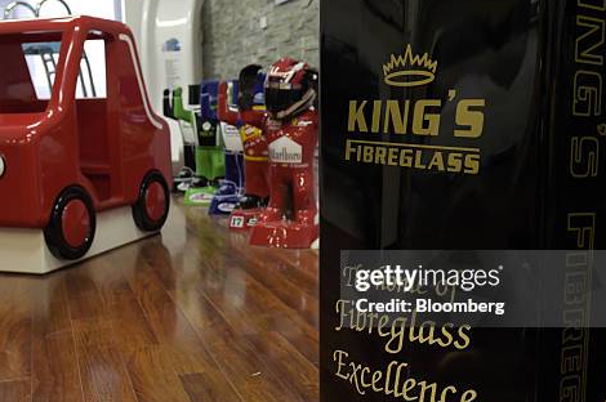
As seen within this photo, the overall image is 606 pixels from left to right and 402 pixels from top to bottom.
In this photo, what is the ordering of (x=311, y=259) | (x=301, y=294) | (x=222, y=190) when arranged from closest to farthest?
(x=301, y=294) → (x=311, y=259) → (x=222, y=190)

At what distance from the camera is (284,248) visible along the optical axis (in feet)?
8.21

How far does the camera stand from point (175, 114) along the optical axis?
3881 millimetres

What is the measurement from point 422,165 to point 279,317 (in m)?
1.00

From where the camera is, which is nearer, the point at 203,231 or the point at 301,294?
the point at 301,294

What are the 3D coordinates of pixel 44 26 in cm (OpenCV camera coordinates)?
(-92, -62, 224)

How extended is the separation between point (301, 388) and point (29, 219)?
120 centimetres

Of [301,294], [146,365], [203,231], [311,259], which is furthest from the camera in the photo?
[203,231]

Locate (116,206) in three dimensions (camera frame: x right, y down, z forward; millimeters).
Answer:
(-735, 23, 2494)

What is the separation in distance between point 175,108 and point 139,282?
6.63 feet

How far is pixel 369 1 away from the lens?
2.67 ft

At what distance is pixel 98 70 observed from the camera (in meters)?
5.37

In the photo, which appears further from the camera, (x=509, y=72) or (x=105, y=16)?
(x=105, y=16)

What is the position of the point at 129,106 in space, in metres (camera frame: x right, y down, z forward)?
(-0.69, -0.38, 2.51)

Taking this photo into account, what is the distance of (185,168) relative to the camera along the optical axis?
419 centimetres

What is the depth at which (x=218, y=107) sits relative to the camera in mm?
3050

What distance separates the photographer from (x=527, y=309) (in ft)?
2.35

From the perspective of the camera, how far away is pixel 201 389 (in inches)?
49.8

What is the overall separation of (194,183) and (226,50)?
1.64 meters

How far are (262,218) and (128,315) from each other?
101 centimetres

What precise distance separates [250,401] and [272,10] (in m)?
3.19

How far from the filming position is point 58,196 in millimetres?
2122

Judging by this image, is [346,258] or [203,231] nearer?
[346,258]
